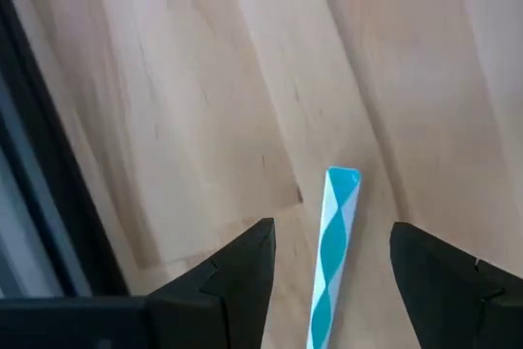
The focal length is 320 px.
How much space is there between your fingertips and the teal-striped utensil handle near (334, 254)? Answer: Roughly 2.5 cm.
